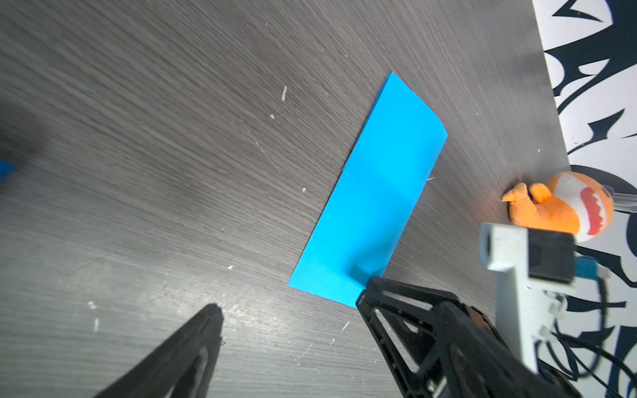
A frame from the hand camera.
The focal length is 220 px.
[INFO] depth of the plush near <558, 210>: 15 in
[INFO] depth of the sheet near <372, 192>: 9 in
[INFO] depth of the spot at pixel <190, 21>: 5 in
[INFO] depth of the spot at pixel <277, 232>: 7 in
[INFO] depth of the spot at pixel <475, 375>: 3 in
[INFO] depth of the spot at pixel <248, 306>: 7 in
